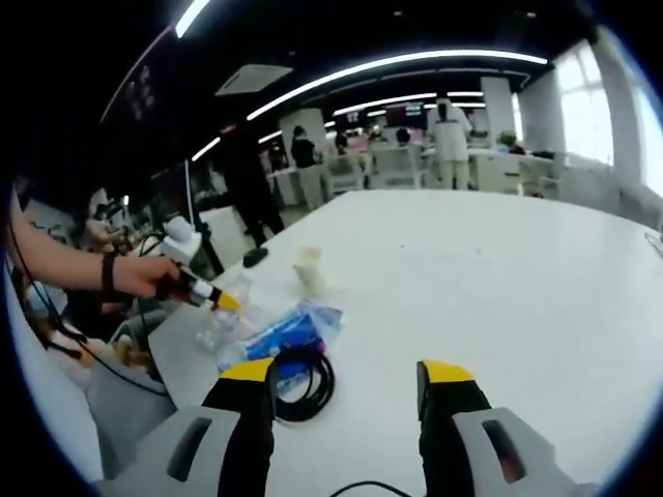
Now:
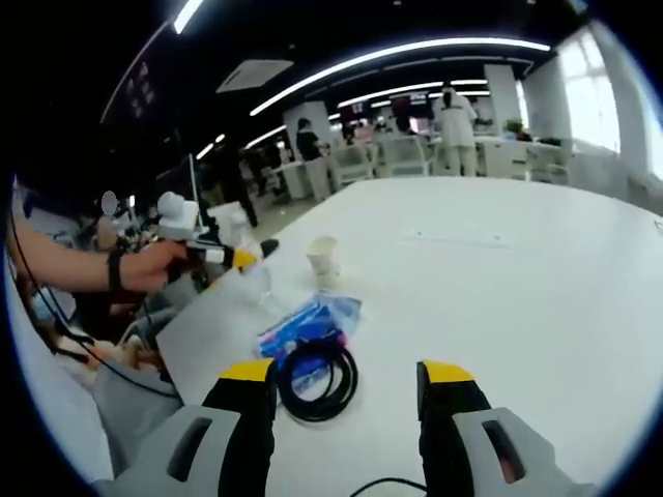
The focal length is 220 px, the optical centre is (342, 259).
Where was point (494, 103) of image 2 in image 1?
[489, 115]
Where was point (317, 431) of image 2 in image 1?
[298, 431]
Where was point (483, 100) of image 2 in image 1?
[478, 112]
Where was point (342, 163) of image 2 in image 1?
[335, 171]
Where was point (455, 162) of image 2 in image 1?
[447, 174]
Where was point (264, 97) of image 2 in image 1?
[261, 102]
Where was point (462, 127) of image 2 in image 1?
[456, 141]
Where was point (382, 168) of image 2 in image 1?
[375, 177]
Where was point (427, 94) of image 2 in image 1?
[422, 105]
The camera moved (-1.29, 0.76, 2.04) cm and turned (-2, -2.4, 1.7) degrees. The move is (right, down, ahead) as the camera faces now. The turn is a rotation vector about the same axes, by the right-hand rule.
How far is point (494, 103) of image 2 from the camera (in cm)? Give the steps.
Match in image 1: (489, 115)
Lens distortion: too large to triangulate
Depth ≈ 315.7 cm
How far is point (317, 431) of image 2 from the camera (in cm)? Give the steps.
Match in image 1: (298, 431)
Lens distortion: too large to triangulate
Depth ≈ 19.9 cm
